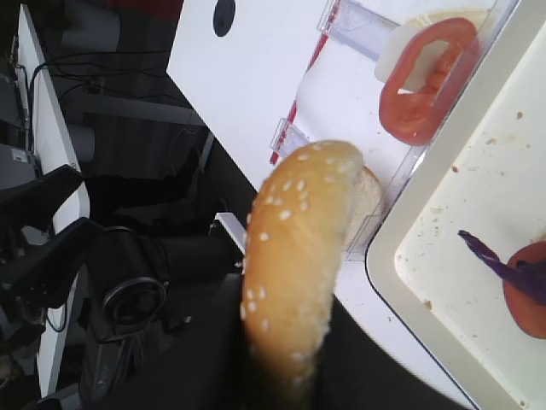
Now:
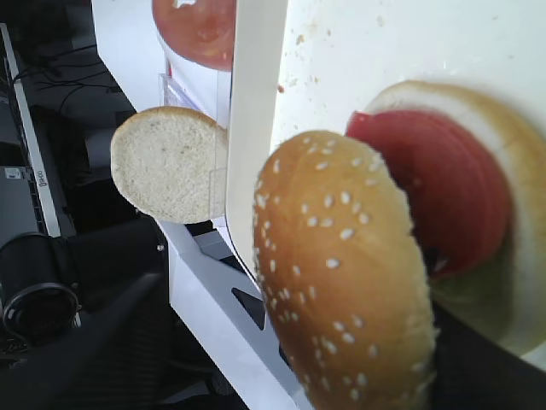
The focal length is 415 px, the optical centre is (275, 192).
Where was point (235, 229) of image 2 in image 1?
[371, 266]
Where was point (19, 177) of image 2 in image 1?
[25, 160]
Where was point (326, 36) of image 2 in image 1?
[524, 147]
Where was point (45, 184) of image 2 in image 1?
hidden
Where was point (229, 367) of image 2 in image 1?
hidden
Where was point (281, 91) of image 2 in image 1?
[455, 171]
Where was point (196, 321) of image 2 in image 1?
hidden
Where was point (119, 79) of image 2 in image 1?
[199, 102]
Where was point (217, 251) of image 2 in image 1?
hidden
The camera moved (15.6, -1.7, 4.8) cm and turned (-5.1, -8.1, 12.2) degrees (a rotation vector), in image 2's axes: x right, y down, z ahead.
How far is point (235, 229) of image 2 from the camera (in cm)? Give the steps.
In image 1: (371, 266)
Lens distortion: small
With the camera's turn undone = (371, 266) rotated by (5.1, 8.1, -12.2) degrees = (444, 202)
Disparity in x = 444 − 235 = 209 px
Pixels from centre = 444 − 275 = 169 px
Depth = (focal length × move right − pixels from centre × move ahead) / disparity = (415 × 15.6 − 169 × 4.8) / 209 = (6474 − 811.2) / 209 = 5662.8 / 209 = 27.1 cm
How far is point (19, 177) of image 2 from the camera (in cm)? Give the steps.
In image 1: (25, 160)
Lens distortion: small
With the camera's turn undone = (25, 160) rotated by (5.1, 8.1, -12.2) degrees = (93, 171)
Disparity in x = 93 − 19 = 74 px
Pixels from centre = 93 − 275 = -182 px
Depth = (focal length × move right − pixels from centre × move ahead) / disparity = (415 × 15.6 − (-182) × 4.8) / 74 = (6474 − (-873.6)) / 74 = 7347.6 / 74 = 99.3 cm
